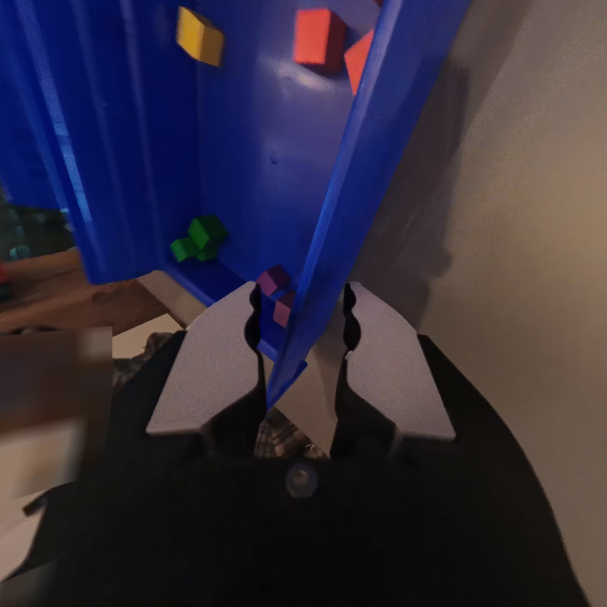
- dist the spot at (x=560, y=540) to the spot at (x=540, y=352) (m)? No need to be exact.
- About 0.15 meters apart.
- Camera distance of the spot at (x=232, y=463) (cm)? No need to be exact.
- Estimated at 5 centimeters.
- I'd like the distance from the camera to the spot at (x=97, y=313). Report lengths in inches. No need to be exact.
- That's 24 inches.
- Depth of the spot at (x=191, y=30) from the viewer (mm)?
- That's 175 millimeters.
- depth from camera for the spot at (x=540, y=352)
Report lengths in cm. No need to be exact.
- Maybe 15 centimeters.
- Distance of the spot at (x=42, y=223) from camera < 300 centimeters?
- Yep.
